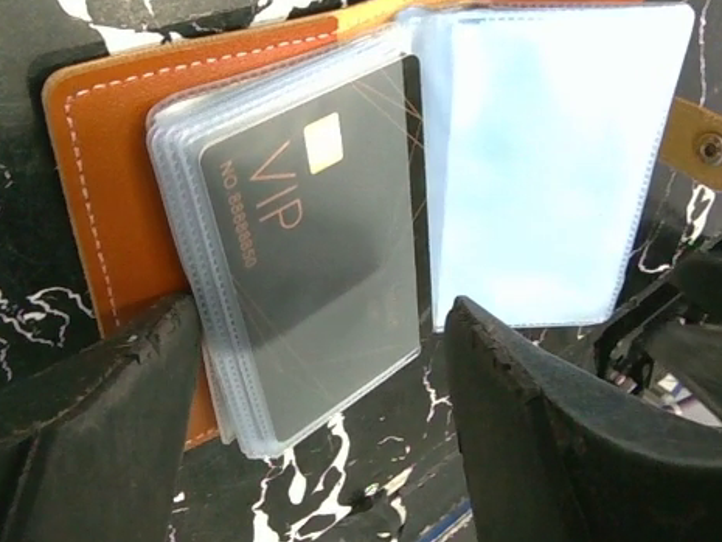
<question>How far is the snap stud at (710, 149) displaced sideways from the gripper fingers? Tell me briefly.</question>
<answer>Roughly 118 millimeters right.</answer>
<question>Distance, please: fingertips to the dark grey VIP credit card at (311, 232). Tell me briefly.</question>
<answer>Approximately 17 millimeters.</answer>
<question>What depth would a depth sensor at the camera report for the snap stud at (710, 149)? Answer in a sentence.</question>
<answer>It's 201 millimeters away.</answer>
